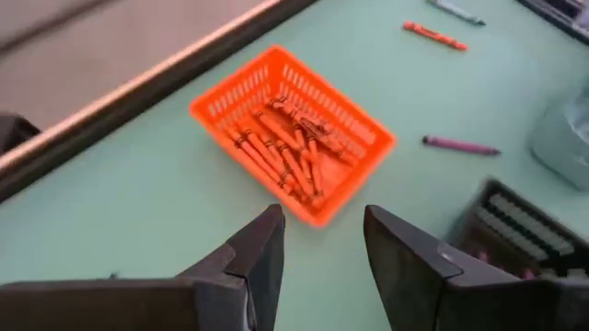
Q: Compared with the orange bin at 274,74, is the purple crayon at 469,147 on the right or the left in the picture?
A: Right
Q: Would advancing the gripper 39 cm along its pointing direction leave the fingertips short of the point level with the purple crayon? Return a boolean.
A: False
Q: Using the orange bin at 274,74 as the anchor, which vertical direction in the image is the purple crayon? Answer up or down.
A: Down
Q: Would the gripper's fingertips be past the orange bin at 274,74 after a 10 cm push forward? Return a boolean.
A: False
